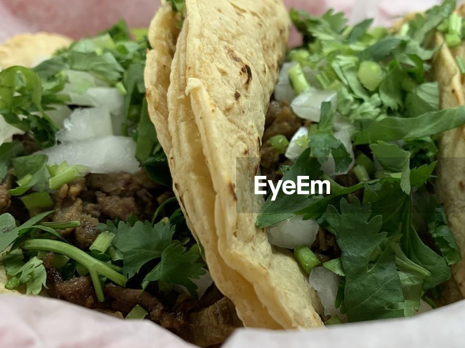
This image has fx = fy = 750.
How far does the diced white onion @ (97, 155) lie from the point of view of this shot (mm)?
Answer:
173 millimetres
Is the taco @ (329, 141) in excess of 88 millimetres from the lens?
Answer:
yes
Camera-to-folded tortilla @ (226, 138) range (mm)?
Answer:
139 millimetres
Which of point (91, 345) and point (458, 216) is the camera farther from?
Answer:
point (458, 216)
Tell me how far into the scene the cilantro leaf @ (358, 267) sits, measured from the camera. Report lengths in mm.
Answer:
154 millimetres
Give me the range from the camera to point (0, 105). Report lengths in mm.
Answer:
174 millimetres
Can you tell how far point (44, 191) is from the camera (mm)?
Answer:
170 millimetres
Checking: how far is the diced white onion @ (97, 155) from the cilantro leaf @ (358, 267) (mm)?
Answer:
67 millimetres
